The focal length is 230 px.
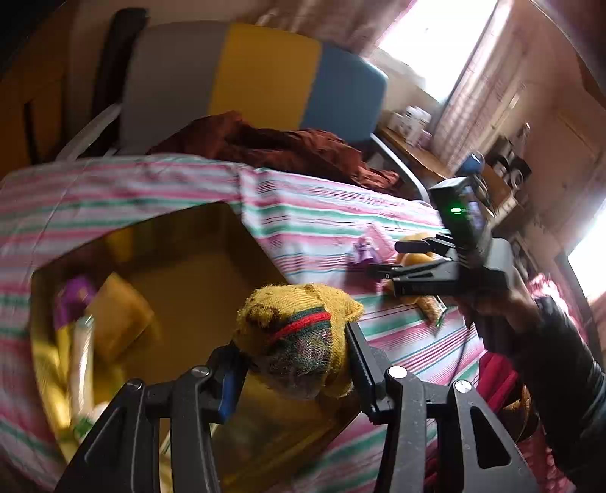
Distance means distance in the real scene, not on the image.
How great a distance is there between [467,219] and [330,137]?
55.1 centimetres

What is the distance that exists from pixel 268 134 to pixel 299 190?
231 mm

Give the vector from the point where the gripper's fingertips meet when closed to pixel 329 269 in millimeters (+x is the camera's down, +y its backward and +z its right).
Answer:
(-27, -195, 45)

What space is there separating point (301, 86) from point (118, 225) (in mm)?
836

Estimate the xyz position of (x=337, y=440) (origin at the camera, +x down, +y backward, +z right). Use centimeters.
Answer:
(17.8, -18.4, 4.0)

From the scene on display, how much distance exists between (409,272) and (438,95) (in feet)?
5.467

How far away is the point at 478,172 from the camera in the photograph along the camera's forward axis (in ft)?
5.043

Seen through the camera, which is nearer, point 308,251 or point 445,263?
point 445,263

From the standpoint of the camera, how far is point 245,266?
0.281 meters

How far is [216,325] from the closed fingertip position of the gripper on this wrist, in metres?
0.132

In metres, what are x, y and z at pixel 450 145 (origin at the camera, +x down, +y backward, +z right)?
(-0.817, -1.184, 1.047)

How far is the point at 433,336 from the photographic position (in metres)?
0.318

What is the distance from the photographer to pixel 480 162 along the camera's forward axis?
1472 mm

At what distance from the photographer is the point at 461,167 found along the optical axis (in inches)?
58.21

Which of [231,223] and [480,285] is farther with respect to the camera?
[231,223]

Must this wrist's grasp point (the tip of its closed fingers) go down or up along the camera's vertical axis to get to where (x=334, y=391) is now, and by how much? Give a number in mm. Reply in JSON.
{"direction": "down", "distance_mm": 25}

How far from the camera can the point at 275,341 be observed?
3.26 inches

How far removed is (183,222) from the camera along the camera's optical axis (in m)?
0.251

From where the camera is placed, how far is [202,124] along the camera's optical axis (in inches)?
17.73

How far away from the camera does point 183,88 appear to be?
0.592m

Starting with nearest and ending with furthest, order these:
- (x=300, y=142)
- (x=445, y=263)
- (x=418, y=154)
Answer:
(x=445, y=263) → (x=300, y=142) → (x=418, y=154)

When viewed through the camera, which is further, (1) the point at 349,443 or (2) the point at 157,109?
(2) the point at 157,109

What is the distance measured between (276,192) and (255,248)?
0.580 ft

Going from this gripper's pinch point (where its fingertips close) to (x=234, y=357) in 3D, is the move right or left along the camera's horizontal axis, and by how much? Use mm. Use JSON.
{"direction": "left", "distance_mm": 26}

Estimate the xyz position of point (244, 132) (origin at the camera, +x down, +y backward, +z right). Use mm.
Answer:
(-333, -509, -135)

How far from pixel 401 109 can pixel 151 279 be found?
1594mm

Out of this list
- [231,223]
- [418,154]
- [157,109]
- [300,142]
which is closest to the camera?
[231,223]
